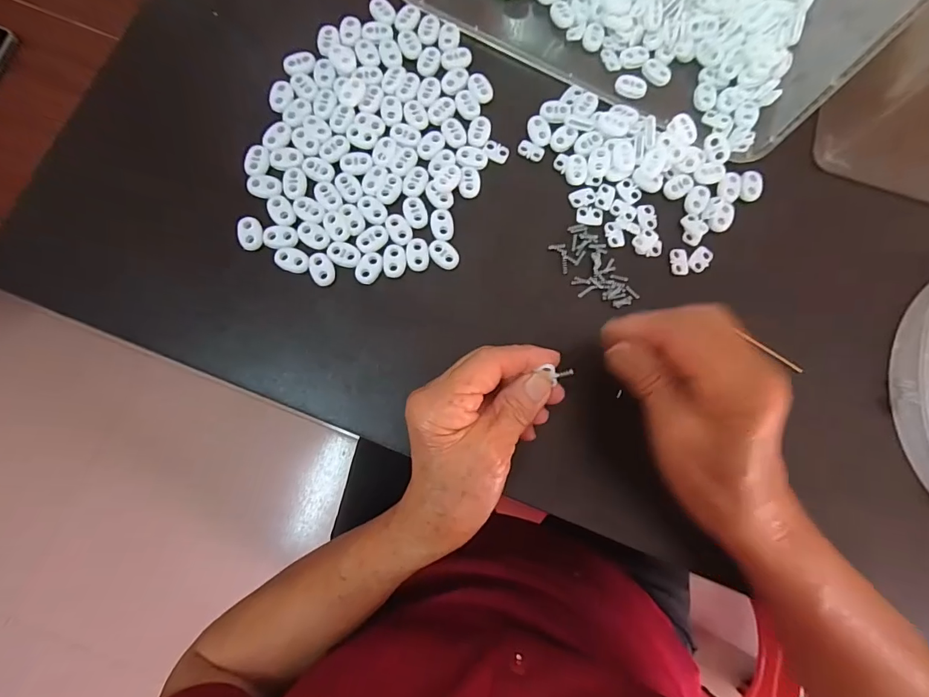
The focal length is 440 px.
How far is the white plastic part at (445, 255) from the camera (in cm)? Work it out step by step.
Edges: (429, 255), (459, 255)
True span ≈ 2.0 cm
Span in pixels = 459 - 429 = 30 px
Depth = focal length × true span / span in pixels = 440 × 2.0 / 30 = 29.3 cm
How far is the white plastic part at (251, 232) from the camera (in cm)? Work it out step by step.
Edges: (250, 216), (250, 251)
True span ≈ 2.3 cm
Span in pixels = 251 - 216 = 35 px
Depth = focal length × true span / span in pixels = 440 × 2.3 / 35 = 28.9 cm
